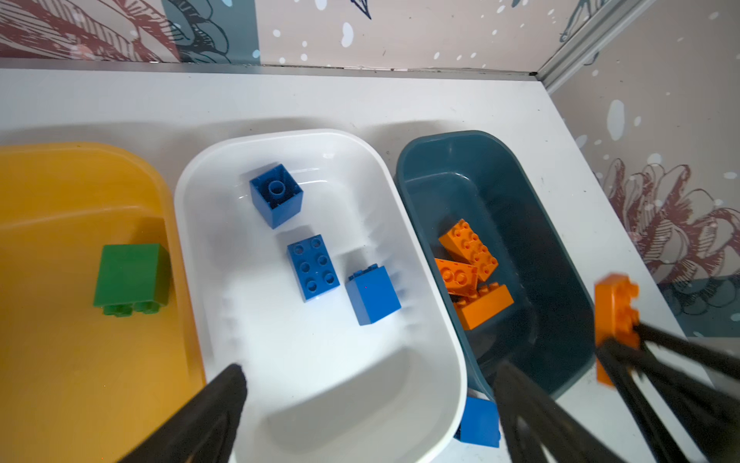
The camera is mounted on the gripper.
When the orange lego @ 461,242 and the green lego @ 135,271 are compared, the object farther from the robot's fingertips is the orange lego.
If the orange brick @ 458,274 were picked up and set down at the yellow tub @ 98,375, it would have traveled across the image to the left.
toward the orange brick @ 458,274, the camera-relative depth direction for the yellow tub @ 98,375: farther
